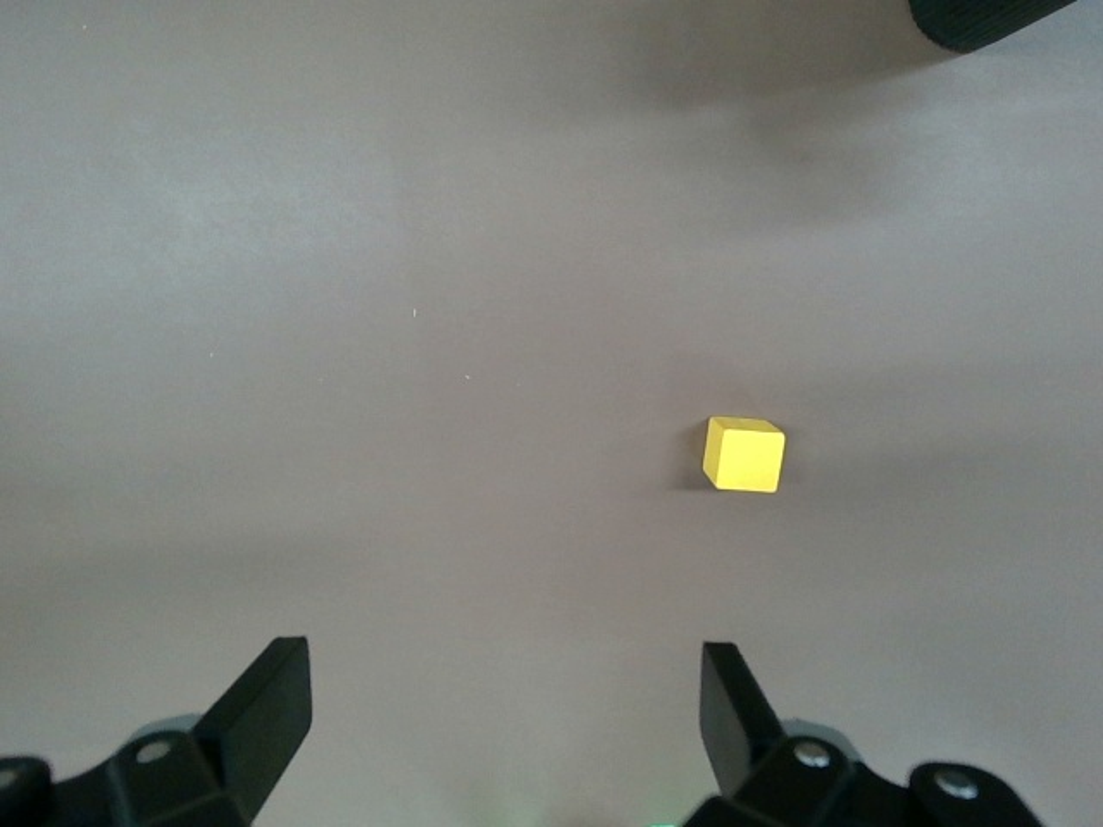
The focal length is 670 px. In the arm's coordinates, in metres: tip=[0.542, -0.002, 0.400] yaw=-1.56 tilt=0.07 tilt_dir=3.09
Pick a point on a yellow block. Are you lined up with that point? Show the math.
Yellow block: pixel (745, 448)
Spot straight below the gripper: (540, 396)
Offset right in the picture ≈ 0.160 m
Offset up in the picture ≈ -0.036 m
Picture right, in the arm's axes = (cos(yaw), sin(yaw)) = (cos(-1.56), sin(-1.56)) = (0.011, -1.000)
Picture up, in the arm's axes = (-sin(yaw), cos(yaw)) = (1.000, 0.011)
Move = offset right × picture right + offset up × picture up = 0.160 × (0.011, -1.000) + (-0.036) × (1.000, 0.011) = (-0.034, -0.160) m
Target = tip + move = (0.542, -0.002) + (-0.034, -0.160) = (0.508, -0.162) m
Length of the move = √((-0.034)² + (-0.160)²) = 0.164 m
Lined up (within 0.02 m)? 0.164 ≥ 0.02, so no
